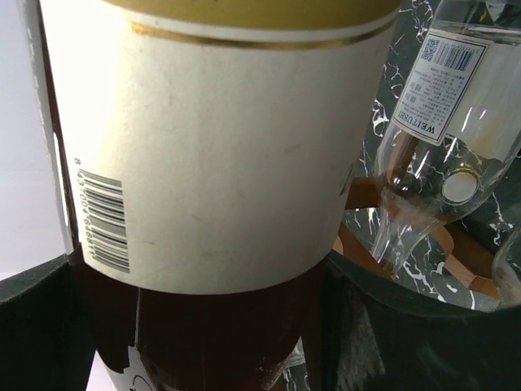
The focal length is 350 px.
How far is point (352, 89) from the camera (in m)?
0.07
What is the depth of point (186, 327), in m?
0.09
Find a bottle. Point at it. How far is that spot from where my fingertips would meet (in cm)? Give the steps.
Where the fingertips would meet: pixel (205, 241), depth ≈ 14.9 cm
Bottle: pixel (490, 68), depth ≈ 22.2 cm
Forward = object depth - fingertip depth = 22.2 - 14.9 = 7.3 cm
Right of the fingertips ≈ 17.8 cm
Down from the fingertips ≈ -10.1 cm
Distance = √(forward² + right² + down²) = √(7.3² + 17.8² + (-10.1)²) = 21.7 cm
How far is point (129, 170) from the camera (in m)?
0.07
